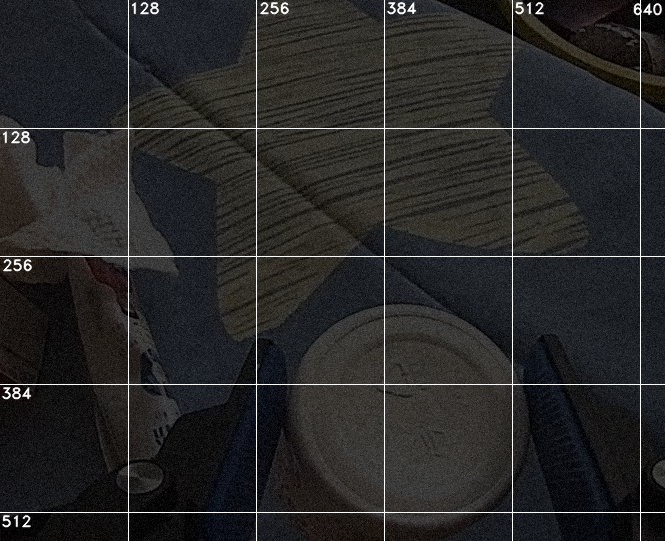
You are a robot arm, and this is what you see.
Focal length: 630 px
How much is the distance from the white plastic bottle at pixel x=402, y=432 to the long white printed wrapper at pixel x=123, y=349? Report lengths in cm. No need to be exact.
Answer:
14
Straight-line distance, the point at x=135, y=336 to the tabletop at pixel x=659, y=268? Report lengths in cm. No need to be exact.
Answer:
19
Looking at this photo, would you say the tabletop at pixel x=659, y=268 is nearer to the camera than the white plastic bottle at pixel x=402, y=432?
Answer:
No.
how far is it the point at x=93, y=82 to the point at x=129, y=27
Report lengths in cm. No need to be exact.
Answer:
5
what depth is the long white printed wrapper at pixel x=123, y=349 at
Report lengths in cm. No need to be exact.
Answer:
21
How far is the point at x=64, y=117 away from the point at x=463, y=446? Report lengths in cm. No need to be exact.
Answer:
29
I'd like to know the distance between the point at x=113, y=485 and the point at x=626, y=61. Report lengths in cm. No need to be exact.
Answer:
38
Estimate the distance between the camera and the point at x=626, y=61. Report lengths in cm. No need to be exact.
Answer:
35
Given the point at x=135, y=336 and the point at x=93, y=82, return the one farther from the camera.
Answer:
point at x=93, y=82
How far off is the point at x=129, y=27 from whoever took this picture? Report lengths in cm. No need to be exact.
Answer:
34
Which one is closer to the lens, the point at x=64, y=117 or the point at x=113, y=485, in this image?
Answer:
point at x=113, y=485
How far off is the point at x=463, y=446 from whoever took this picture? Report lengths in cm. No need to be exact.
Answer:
10
